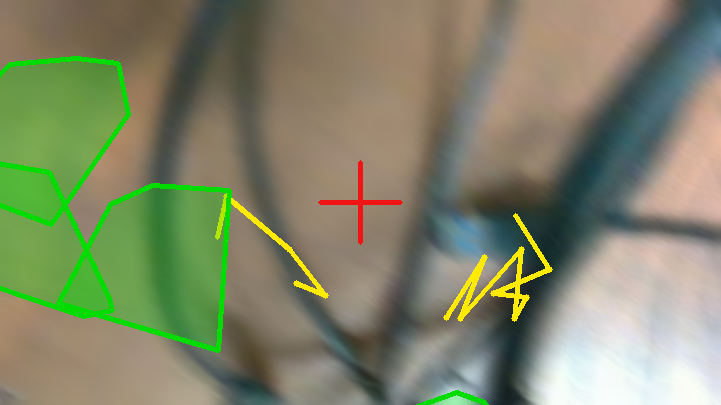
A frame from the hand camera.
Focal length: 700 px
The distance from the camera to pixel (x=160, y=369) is 20 centimeters.
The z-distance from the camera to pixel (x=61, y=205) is 20 centimeters.
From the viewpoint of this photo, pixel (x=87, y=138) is 20 centimeters away.
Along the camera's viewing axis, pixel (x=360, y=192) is 20 centimeters out.
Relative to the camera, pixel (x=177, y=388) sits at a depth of 20 centimeters.
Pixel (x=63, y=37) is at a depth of 20 centimeters.
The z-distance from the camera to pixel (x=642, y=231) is 21 centimeters.
